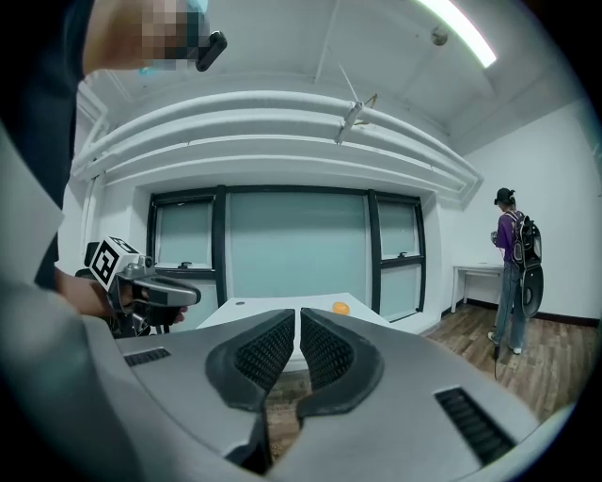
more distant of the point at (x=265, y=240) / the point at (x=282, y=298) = point at (x=265, y=240)
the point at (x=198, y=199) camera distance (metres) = 1.32
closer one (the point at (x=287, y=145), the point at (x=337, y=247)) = point at (x=287, y=145)
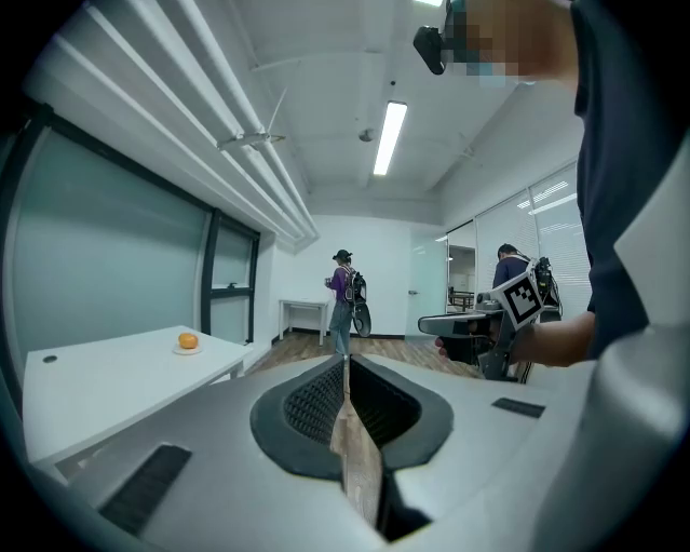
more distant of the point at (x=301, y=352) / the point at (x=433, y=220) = point at (x=433, y=220)
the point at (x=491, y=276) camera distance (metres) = 2.03
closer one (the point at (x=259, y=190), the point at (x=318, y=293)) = point at (x=259, y=190)
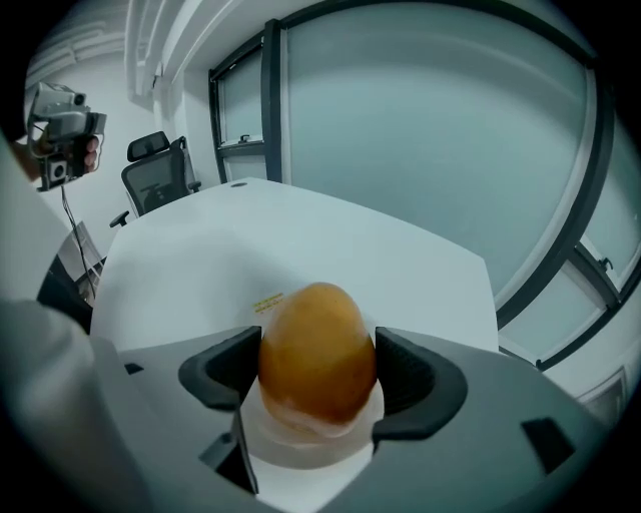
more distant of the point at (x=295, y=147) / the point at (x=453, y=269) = point at (x=295, y=147)
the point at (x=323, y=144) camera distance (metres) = 0.77
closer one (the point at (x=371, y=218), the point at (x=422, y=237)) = point at (x=422, y=237)
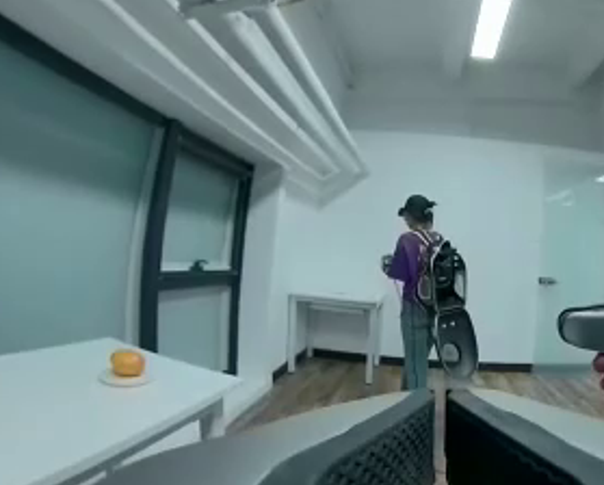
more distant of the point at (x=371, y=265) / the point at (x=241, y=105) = point at (x=371, y=265)
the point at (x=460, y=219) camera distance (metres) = 3.12
